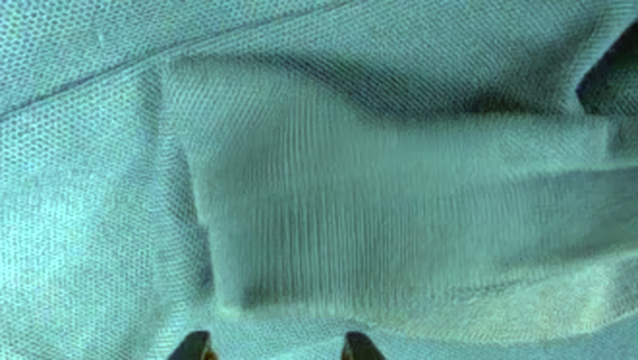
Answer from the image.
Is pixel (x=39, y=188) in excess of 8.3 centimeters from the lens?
Yes.
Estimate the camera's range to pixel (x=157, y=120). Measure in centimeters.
13.7 centimeters.
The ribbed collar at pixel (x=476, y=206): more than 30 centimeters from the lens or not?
No.
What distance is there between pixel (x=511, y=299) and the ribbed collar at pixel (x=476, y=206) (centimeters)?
2.7 centimeters.
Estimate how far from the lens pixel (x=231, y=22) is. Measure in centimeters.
13.3 centimeters.
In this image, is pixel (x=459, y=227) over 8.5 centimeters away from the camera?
Yes.
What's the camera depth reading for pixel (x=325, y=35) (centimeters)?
13.7 centimeters.
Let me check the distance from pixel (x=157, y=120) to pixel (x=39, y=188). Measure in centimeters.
3.0 centimeters.
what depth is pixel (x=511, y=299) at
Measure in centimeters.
14.9 centimeters.
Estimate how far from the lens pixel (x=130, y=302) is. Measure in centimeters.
15.0 centimeters.
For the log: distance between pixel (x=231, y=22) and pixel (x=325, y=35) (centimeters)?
2.1 centimeters.
